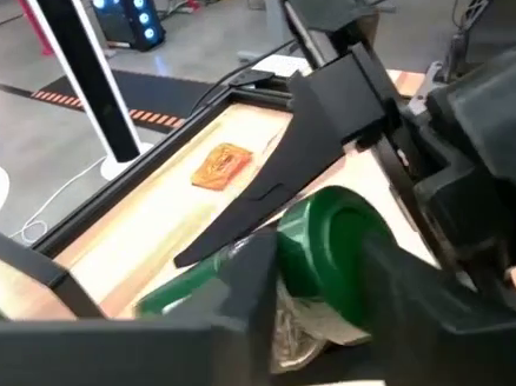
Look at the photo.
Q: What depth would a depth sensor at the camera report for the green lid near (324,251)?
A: 3.6 inches
